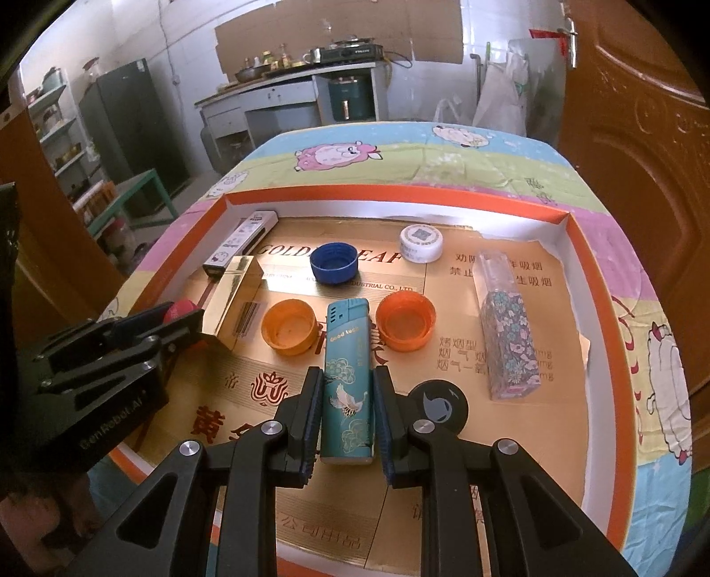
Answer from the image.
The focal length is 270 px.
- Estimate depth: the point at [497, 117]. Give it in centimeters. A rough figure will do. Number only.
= 89
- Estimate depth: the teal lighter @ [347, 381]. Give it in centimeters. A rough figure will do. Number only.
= 12
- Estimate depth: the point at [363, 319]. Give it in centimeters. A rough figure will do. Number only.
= 14
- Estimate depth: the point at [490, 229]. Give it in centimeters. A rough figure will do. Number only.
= 18
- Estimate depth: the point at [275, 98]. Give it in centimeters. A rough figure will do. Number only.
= 122
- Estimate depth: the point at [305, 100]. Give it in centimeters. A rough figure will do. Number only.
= 123
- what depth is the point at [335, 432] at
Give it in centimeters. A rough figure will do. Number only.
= 11
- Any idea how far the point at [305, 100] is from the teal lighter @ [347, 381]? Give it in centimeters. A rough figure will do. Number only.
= 164
